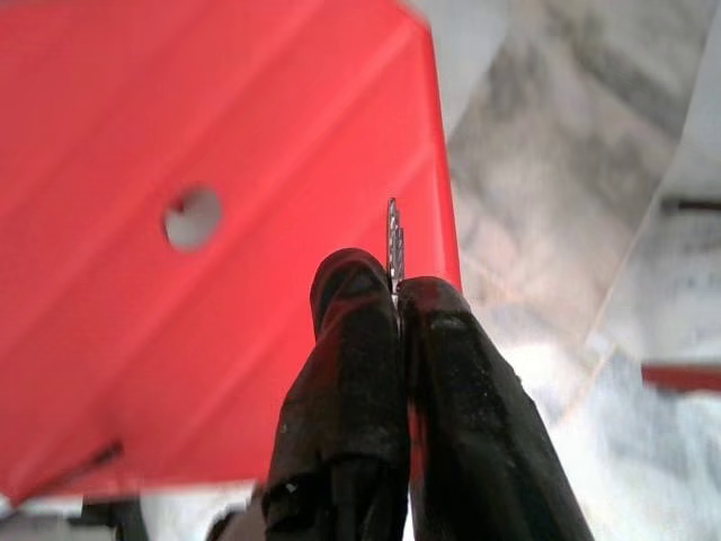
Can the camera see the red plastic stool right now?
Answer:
Yes.
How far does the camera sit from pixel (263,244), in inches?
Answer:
I'd say 8.9 in.
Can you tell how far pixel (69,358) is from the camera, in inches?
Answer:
Depth: 8.6 in.
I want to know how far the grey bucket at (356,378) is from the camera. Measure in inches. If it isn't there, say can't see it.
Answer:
can't see it
